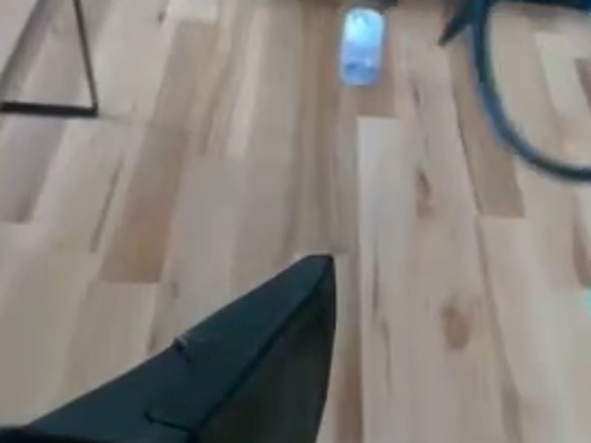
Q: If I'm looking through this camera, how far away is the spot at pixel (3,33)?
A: From where the picture was taken, the spot at pixel (3,33) is about 16.0 in away.
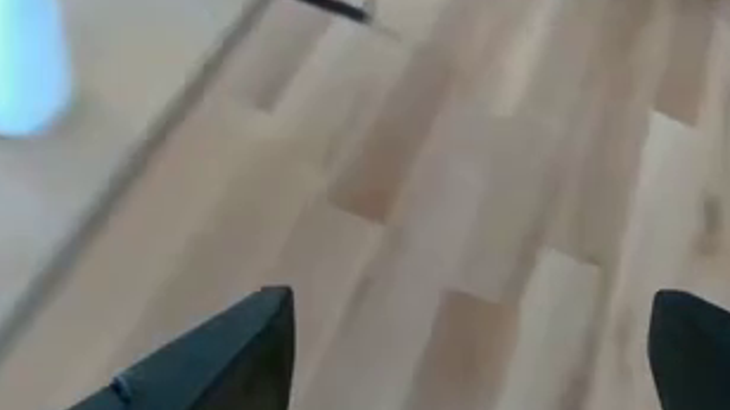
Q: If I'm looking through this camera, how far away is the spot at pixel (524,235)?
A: From where the picture was taken, the spot at pixel (524,235) is about 17.1 in away.
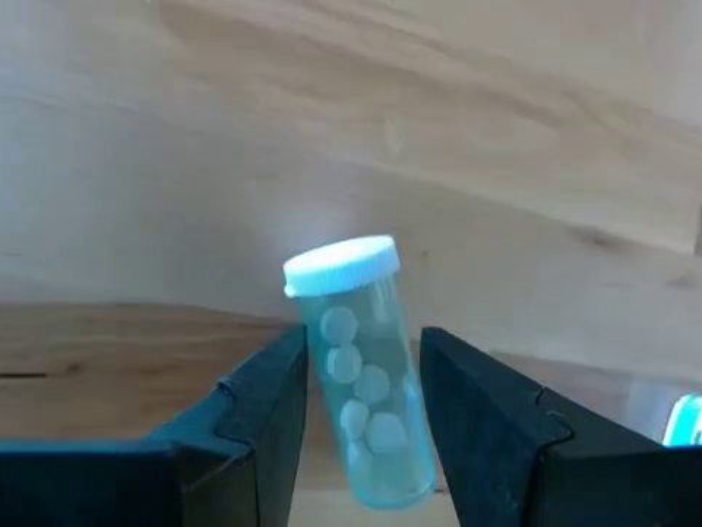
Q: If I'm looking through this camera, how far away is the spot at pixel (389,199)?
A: From where the picture was taken, the spot at pixel (389,199) is about 5.3 in away.
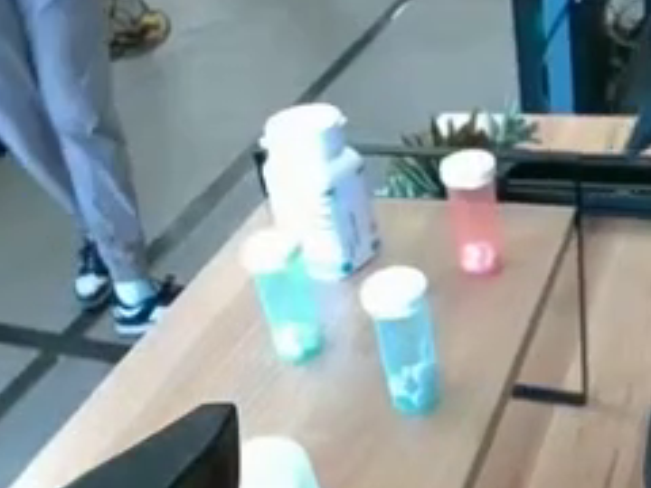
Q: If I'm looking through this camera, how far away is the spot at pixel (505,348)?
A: From where the picture was taken, the spot at pixel (505,348) is about 15.4 in away.
